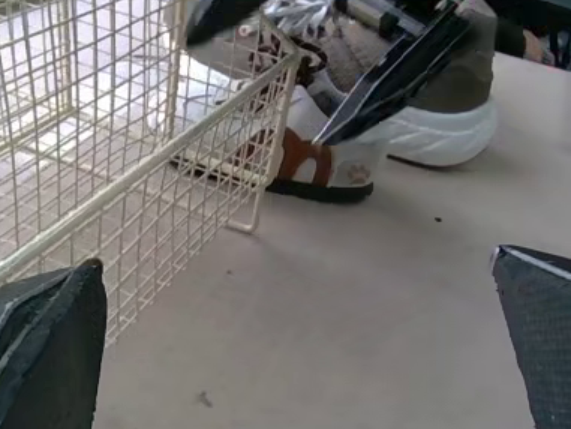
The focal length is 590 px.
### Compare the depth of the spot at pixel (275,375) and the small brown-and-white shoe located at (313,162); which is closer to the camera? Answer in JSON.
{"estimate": "spot at pixel (275,375)"}

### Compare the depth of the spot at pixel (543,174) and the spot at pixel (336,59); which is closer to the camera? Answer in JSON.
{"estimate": "spot at pixel (336,59)"}

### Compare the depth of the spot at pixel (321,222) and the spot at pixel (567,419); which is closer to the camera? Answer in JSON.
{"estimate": "spot at pixel (567,419)"}

